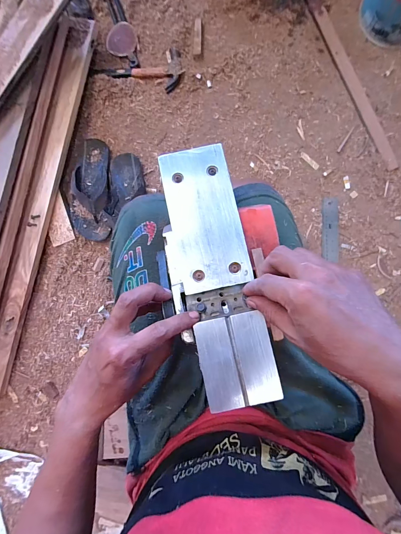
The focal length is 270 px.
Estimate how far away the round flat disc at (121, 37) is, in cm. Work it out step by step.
Opposite edges: (121, 21), (121, 57)
True size ≈ 10.0 cm
Size in the image = 57 − 21 = 36 px
Depth = focal length × true size ÷ size in the image = 270 × 10.0 ÷ 36 = 75.0 cm
